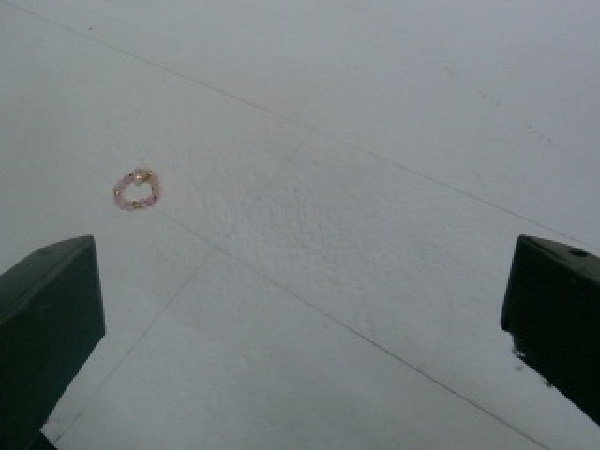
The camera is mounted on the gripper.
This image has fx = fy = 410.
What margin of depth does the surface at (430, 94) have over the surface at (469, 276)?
by 2.4 inches
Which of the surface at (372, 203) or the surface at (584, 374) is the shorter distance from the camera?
Going with the surface at (584, 374).
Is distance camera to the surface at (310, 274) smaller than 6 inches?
No
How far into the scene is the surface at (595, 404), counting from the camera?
It's about 3.0 inches away.
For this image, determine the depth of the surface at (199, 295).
I'd say 7.5 inches.
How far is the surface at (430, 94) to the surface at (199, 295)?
Best guess: 7.1 inches.
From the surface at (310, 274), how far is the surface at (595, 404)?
I'd say 5.0 inches.
